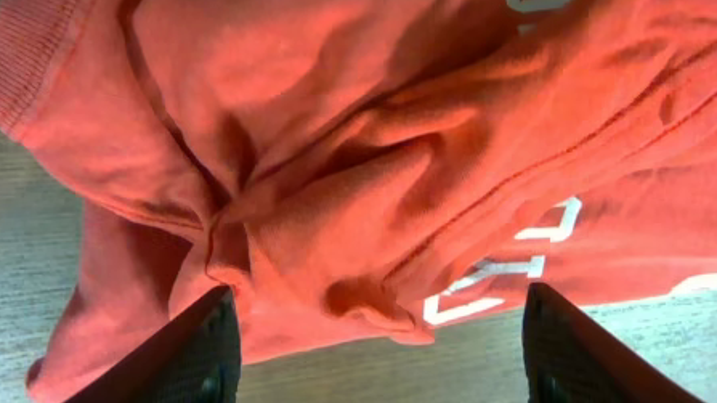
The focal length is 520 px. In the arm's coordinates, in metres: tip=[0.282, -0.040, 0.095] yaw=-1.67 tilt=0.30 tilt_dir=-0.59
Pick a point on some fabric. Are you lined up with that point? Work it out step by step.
Fabric: at (368, 132)
Spot straight below the gripper: (351, 205)
Gap right in the image: about 0.005 m
Gap up in the image: about 0.020 m
Image right, in the arm's axes = (cos(yaw), sin(yaw)) = (cos(-1.67), sin(-1.67)) = (-0.099, -0.995)
Image up, in the arm's axes = (-sin(yaw), cos(yaw)) = (0.995, -0.099)
Move = gap right * image right + gap up * image up = 0.005 * (-0.099, -0.995) + 0.020 * (0.995, -0.099) = (0.019, -0.007) m
Target = tip + move = (0.282, -0.040) + (0.019, -0.007) = (0.301, -0.047) m
Length of the move = sqrt(0.019^2 + (-0.007)^2) = 0.02025 m
Lined up (within 0.02 m)? 0.02025 >= 0.02, so no
